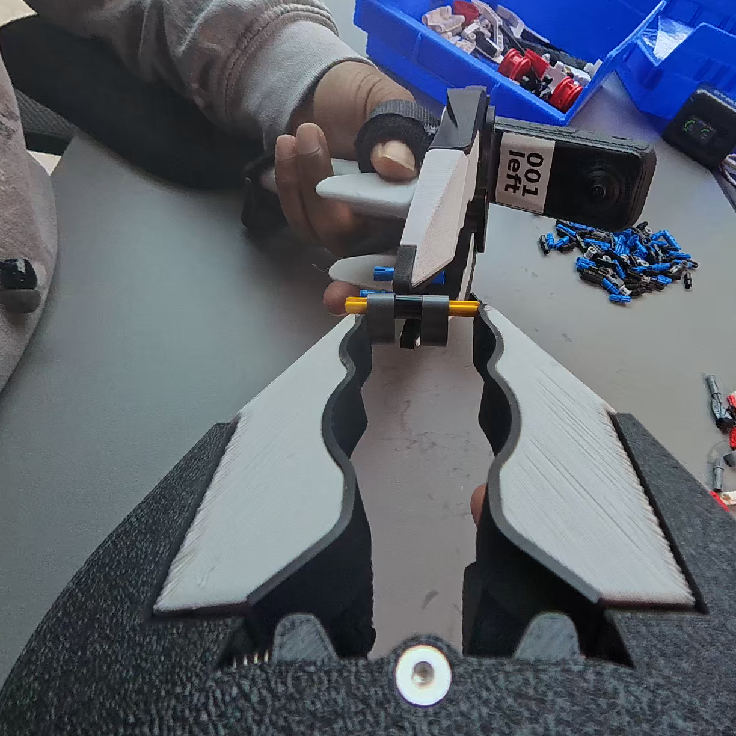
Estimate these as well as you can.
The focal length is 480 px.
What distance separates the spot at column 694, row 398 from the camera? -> Roughly 308 millimetres
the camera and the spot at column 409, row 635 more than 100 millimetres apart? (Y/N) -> Y
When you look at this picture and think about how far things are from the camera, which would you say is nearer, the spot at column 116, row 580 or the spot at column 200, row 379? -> The spot at column 116, row 580
